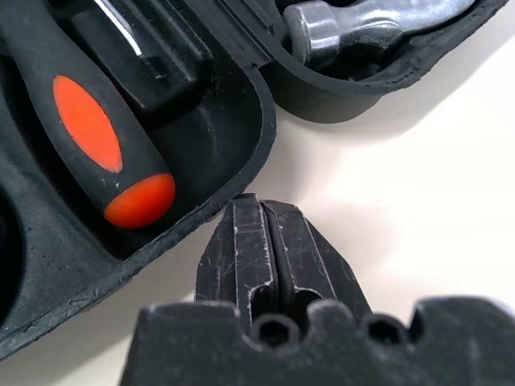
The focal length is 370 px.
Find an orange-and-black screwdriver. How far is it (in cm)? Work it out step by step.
Position in the image: (103, 146)
Edges: (40, 117), (105, 75)
Size in pixels = sqrt((105 - 40)**2 + (117 - 75)**2) = 77 px
Real size ~ 2.5 cm
Distance = focal length * real size / size in pixels = 370 * 2.5 / 77 = 12.0 cm
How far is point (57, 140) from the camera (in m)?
0.11
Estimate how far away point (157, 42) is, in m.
0.14
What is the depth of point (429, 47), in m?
0.14
